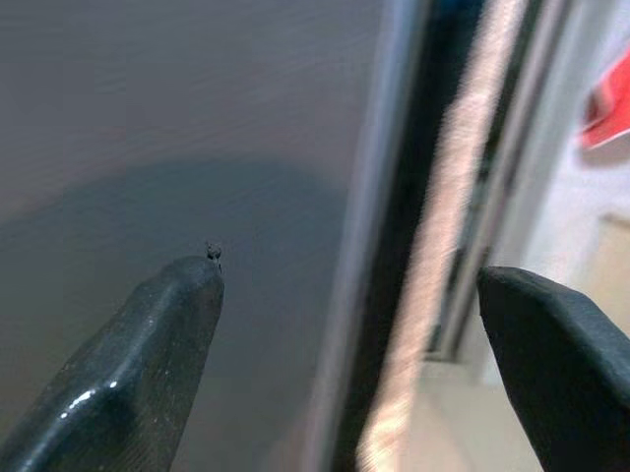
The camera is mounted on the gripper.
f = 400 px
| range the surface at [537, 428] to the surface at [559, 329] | 0.8 inches |
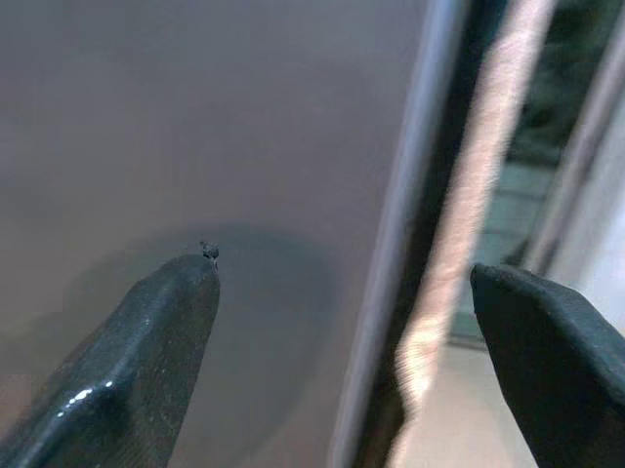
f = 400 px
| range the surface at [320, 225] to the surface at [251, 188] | 1.3 inches |
